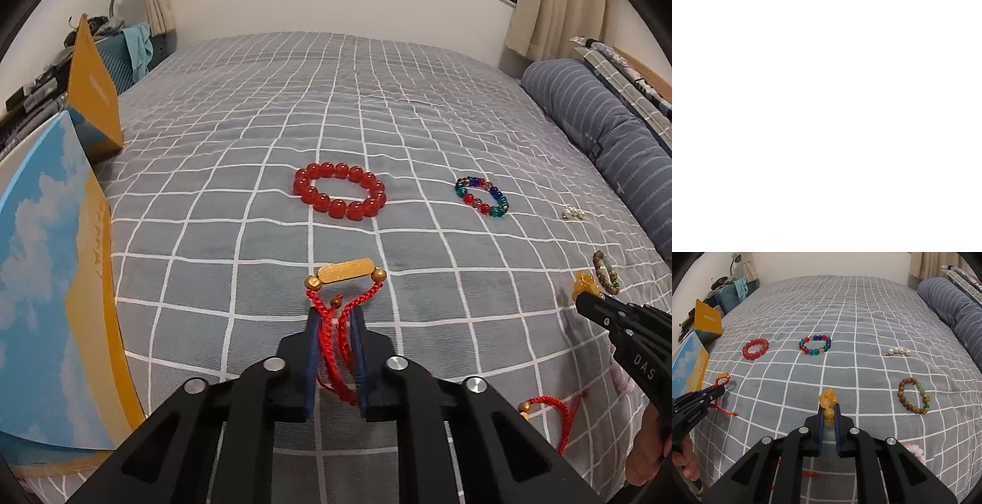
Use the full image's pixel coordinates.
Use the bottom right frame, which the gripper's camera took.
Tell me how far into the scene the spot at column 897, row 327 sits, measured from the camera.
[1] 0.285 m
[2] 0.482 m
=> [1]
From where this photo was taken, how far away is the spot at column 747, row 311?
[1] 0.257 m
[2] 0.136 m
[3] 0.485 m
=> [3]
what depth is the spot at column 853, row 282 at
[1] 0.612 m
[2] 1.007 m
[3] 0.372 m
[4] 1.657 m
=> [1]
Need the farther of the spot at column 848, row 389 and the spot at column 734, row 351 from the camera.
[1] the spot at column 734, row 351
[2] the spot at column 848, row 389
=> [1]
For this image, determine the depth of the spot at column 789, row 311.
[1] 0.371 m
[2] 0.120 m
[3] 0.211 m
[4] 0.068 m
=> [1]
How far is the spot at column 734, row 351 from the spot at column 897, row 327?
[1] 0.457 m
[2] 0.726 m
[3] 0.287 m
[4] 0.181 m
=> [1]
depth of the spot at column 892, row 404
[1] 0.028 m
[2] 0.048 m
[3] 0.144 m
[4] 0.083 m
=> [3]
